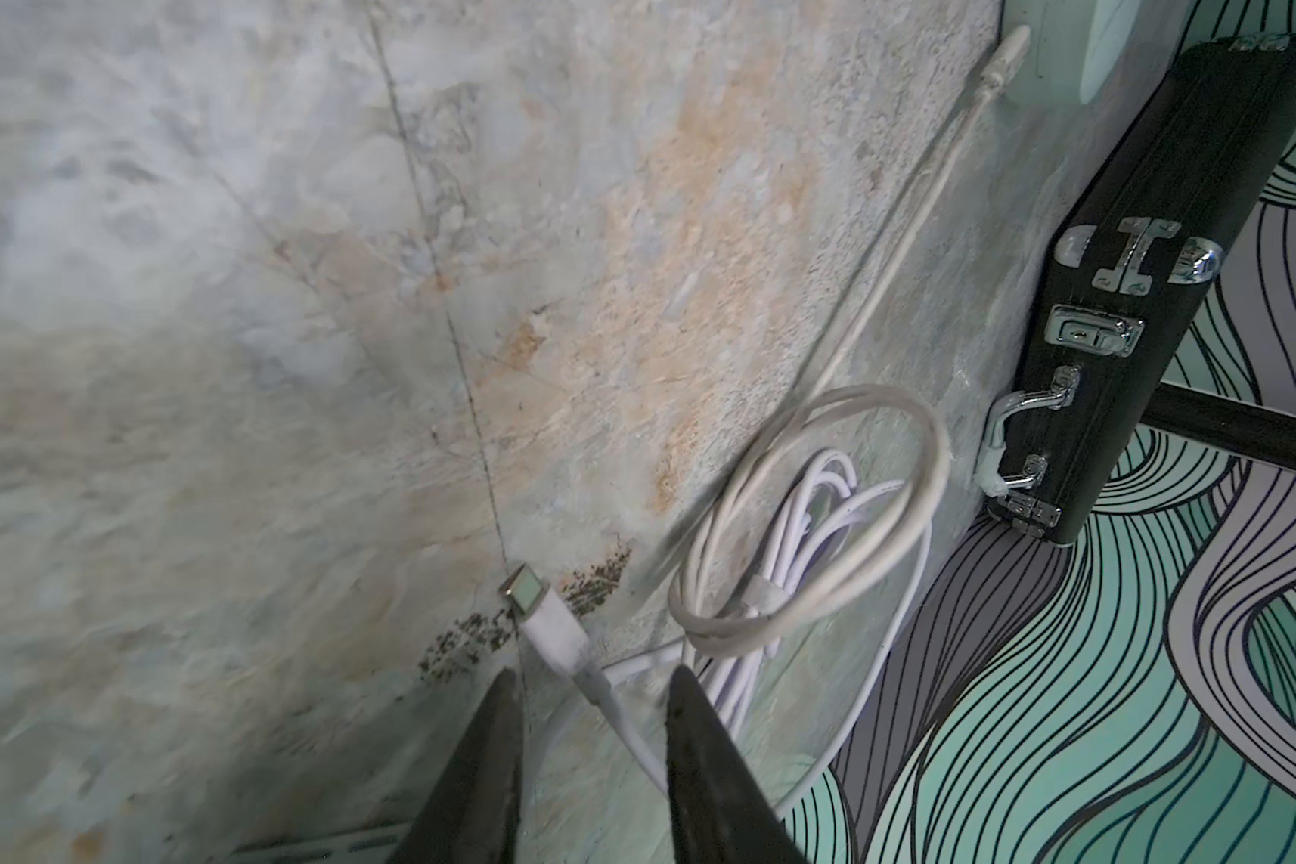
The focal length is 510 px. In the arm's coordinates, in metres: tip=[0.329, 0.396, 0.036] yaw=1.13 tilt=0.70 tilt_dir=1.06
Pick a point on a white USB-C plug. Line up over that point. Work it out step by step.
White USB-C plug: at (543, 625)
Spot straight below the gripper: (510, 603)
Gap right in the picture: about 0.006 m
Gap up in the picture: about -0.007 m
Picture right, in the arm's axes = (cos(yaw), sin(yaw)) = (cos(1.13), sin(1.13)) = (0.427, 0.904)
Picture up, in the arm's axes = (-sin(yaw), cos(yaw)) = (-0.904, 0.427)
Move = gap right * picture right + gap up * picture up = 0.006 * (0.427, 0.904) + (-0.007) * (-0.904, 0.427) = (0.009, 0.002) m
Target = tip + move = (0.329, 0.396) + (0.009, 0.002) = (0.338, 0.398) m
Distance to move = sqrt(0.009^2 + 0.002^2) = 0.009 m
Lined up before moving (within 0.02 m)? 0.009 < 0.02, so yes
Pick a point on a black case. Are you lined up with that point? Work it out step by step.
Black case: at (1141, 286)
Spot straight below the gripper: (510, 603)
Gap right in the picture: about 0.359 m
Gap up in the picture: about 0.011 m
Picture right, in the arm's axes = (cos(yaw), sin(yaw)) = (cos(1.13), sin(1.13)) = (0.427, 0.904)
Picture up, in the arm's axes = (-sin(yaw), cos(yaw)) = (-0.904, 0.427)
Move = gap right * picture right + gap up * picture up = 0.359 * (0.427, 0.904) + 0.011 * (-0.904, 0.427) = (0.143, 0.329) m
Target = tip + move = (0.329, 0.396) + (0.143, 0.329) = (0.472, 0.725) m
Distance to move = sqrt(0.143^2 + 0.329^2) = 0.359 m
Lined up (within 0.02 m)? 0.359 >= 0.02, so no
